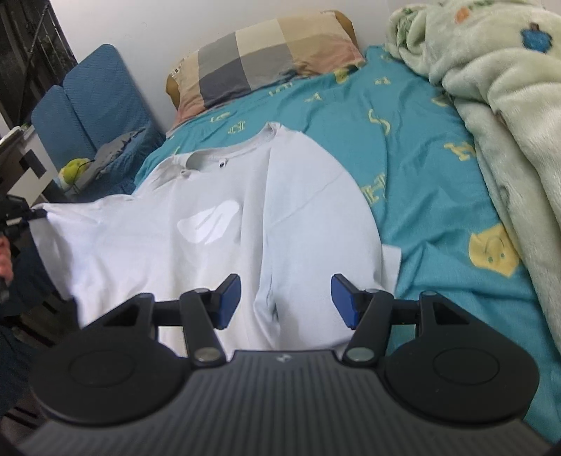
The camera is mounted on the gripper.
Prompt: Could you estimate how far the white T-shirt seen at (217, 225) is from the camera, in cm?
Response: 34.9 centimetres

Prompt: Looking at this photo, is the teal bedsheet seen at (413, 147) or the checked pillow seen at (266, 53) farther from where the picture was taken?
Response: The checked pillow

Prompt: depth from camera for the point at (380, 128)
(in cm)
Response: 41.9 centimetres

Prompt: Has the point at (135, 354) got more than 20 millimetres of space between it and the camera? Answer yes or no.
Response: Yes

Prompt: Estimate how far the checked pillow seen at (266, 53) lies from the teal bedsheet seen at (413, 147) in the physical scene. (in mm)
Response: 690 millimetres

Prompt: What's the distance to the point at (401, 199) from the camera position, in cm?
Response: 29.3 centimetres

